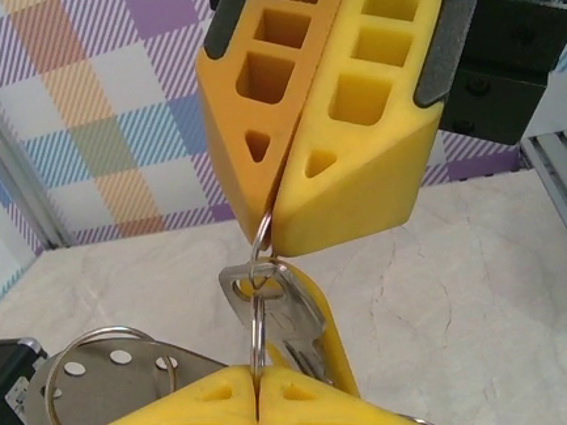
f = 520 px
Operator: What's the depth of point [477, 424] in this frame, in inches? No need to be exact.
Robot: The camera is 14 in from point [477, 424].
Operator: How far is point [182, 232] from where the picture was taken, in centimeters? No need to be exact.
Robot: Roughly 72 cm.
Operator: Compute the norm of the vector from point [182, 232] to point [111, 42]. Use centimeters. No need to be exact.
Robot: Looks like 28 cm.
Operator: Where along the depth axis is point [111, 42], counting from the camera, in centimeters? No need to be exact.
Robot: 69 cm, roughly.
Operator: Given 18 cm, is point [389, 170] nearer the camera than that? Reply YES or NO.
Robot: YES
